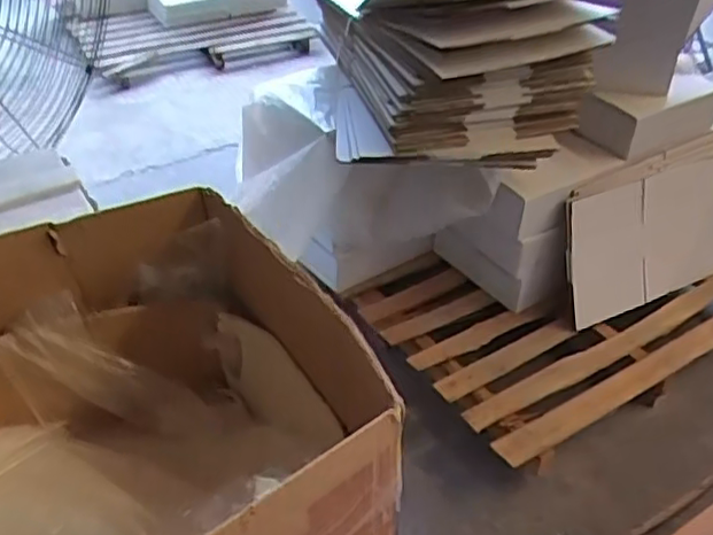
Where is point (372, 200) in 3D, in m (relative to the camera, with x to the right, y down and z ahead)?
(0.034, -0.139, 1.488)

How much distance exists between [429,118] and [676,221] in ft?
2.300

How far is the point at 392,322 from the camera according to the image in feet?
5.479

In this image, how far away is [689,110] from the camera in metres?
1.565

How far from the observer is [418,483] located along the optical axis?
4.823 feet

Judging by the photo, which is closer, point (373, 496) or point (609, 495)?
point (373, 496)

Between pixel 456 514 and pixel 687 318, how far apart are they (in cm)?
69.5

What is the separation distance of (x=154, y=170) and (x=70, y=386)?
2.000m

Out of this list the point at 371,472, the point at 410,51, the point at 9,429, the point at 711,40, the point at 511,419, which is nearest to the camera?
the point at 371,472

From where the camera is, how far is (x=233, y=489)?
44.5 centimetres

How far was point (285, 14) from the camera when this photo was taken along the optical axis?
2.539 m

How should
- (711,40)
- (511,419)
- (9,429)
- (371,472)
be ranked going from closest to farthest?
(371,472) < (9,429) < (511,419) < (711,40)

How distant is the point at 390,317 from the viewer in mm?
1677

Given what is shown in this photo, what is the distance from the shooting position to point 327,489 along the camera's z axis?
0.364m

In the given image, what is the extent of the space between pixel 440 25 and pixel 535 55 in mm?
205

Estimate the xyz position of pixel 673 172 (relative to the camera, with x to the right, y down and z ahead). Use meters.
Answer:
(0.708, -0.212, 1.601)

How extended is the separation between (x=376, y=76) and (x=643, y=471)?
1015 millimetres

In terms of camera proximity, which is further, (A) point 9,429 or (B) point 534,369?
(B) point 534,369

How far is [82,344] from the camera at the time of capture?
52.8cm

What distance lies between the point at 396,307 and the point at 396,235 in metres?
0.200

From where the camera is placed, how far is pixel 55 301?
52.4cm

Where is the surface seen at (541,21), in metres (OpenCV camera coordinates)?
(0.324, -0.431, 1.256)

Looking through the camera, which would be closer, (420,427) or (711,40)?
(420,427)
